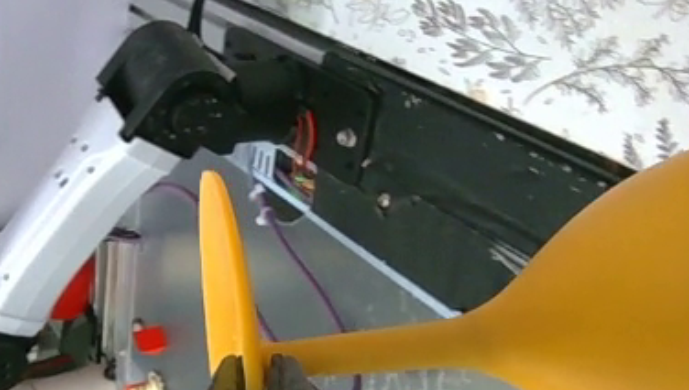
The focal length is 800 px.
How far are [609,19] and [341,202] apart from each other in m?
0.244

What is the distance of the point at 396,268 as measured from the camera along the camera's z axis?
56.3 centimetres

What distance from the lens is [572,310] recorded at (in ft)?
0.505

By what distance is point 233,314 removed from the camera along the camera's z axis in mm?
145

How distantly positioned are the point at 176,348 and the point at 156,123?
0.405 metres

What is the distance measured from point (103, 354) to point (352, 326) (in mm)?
548

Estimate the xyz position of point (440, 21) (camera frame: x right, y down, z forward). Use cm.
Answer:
(5.8, -10.8, 51.7)

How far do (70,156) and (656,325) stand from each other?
1.575 ft

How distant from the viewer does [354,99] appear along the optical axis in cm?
57.5

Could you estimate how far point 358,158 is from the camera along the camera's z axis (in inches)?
22.82

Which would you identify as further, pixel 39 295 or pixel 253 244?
pixel 253 244

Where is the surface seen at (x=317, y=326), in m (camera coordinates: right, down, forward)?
(-0.023, 0.109, 0.649)

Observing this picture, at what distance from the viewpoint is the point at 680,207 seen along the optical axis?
155 mm

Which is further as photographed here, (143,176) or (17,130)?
(17,130)

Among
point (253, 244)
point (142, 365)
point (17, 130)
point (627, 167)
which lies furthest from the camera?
point (142, 365)

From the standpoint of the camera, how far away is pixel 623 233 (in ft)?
0.514

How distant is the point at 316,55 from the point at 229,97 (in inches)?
3.52

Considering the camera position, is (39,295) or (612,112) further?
(39,295)

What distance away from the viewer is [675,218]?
0.154 metres

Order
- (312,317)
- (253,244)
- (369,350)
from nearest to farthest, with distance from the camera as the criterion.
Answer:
(369,350), (312,317), (253,244)

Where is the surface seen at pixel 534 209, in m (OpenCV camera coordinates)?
(0.108, 0.010, 0.473)

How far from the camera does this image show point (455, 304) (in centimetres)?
52.5

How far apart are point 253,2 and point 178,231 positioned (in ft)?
0.885
